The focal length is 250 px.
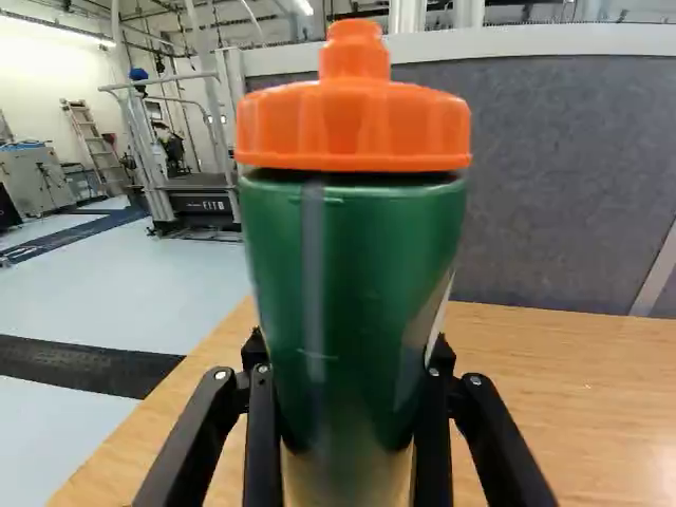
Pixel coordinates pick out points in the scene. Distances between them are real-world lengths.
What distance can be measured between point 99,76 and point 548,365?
24.189ft

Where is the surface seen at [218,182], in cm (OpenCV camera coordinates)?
(-133.5, -85.2, 261.3)

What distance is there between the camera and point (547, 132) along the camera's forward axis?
0.431m

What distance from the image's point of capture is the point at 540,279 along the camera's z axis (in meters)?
0.541

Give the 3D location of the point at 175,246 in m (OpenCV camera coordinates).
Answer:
(-1.830, -0.186, 2.691)

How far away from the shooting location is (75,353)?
1.364 metres

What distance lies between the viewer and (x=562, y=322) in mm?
500

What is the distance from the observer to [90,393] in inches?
45.19

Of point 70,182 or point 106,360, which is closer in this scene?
point 106,360

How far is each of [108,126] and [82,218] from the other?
7.674 ft

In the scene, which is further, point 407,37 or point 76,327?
point 76,327

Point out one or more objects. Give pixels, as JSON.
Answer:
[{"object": "green bottle", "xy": [355, 286]}]

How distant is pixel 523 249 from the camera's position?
0.523 m

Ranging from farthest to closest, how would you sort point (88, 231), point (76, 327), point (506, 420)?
point (88, 231) → point (76, 327) → point (506, 420)

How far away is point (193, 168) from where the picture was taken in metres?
5.755

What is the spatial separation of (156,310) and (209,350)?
1.636 m

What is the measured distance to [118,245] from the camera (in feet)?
9.099

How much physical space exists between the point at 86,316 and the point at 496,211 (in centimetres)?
239.8
